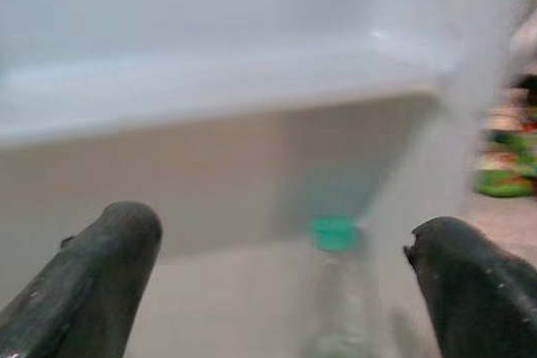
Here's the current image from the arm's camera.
[INFO] Euclidean distance the teal cap seen at [333, 232] to the bottle seen at [340, 348]: 9.2 centimeters
[INFO] width of the teal cap in scene: 2.7 centimeters
[INFO] the teal cap camera distance: 27.2 centimeters
